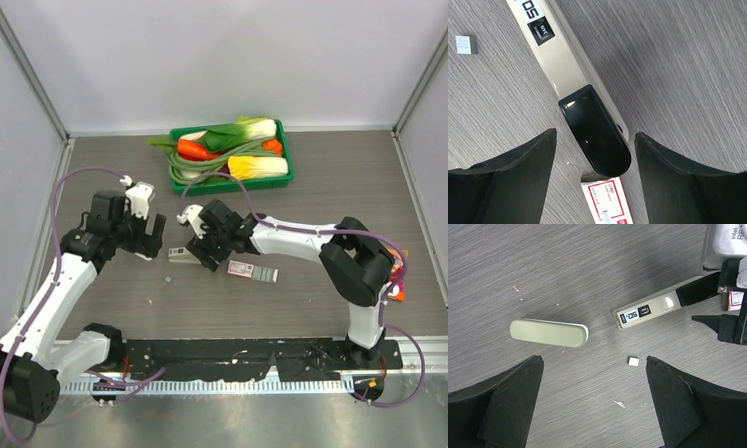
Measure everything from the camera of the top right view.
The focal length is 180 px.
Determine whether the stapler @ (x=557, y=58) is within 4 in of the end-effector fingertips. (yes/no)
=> Yes
